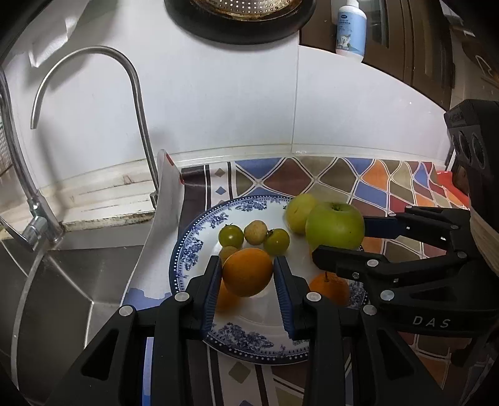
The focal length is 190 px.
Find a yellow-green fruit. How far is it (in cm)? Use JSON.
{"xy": [298, 209], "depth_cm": 21.3}
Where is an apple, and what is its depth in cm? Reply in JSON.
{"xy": [333, 224], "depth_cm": 12.7}
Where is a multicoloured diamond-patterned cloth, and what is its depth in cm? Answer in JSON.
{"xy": [380, 188], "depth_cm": 33.7}
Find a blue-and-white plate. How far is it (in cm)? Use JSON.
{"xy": [252, 333], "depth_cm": 13.8}
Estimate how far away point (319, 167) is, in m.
0.331
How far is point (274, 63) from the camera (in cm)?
23.1
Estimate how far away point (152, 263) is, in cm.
17.8
